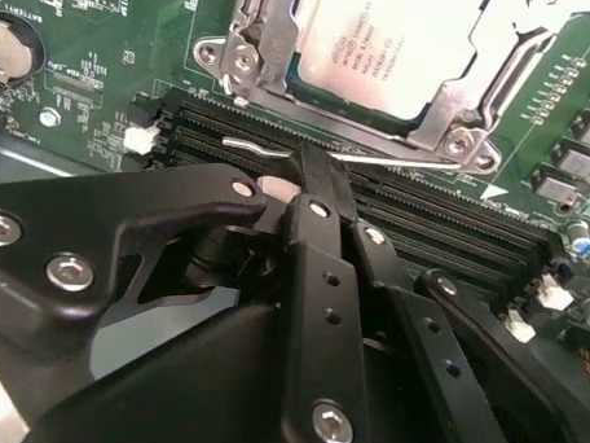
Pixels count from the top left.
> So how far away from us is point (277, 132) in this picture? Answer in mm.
I'd estimate 173 millimetres.
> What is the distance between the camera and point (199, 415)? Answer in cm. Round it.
6 centimetres.
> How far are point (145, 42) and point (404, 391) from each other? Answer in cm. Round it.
13 centimetres
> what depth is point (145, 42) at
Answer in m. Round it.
0.16 metres or so.
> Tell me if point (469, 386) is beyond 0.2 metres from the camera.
no
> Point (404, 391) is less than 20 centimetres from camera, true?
yes
